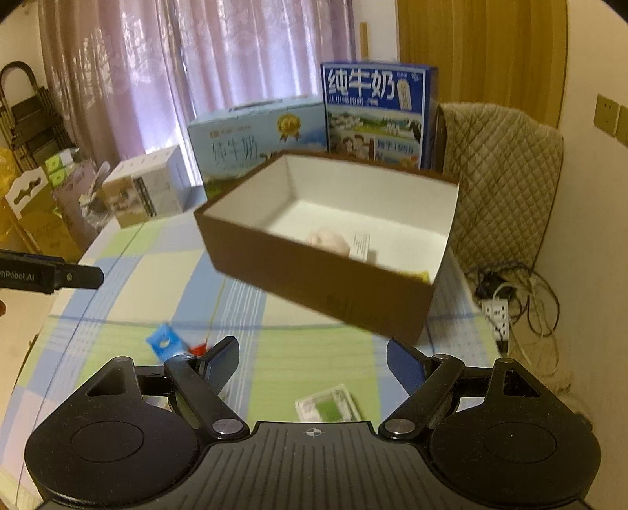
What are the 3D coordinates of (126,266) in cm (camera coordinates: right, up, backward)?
(-38.3, 1.0, -51.5)

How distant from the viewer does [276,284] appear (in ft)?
1.338

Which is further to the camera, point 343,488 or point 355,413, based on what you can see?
point 355,413

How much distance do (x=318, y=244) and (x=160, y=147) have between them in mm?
1496

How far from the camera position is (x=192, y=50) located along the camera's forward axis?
3.459 feet

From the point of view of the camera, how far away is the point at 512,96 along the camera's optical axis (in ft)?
1.713

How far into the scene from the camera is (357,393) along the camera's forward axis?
0.311 meters

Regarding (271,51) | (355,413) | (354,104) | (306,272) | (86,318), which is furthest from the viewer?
(271,51)

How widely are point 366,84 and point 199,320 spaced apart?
0.514 meters

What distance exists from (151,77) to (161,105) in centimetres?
18.3

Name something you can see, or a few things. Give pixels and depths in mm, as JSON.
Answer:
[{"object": "power strip", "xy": [496, 318], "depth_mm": 625}]

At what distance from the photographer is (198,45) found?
3.413 feet

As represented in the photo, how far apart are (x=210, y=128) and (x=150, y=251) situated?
278 millimetres

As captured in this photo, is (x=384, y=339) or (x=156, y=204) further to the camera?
(x=156, y=204)

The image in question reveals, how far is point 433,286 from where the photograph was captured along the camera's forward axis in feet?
0.873

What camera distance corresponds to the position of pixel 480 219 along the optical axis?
701 mm

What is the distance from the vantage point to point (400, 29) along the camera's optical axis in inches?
17.83

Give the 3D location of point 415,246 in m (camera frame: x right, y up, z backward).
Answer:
(0.173, 0.043, -0.480)
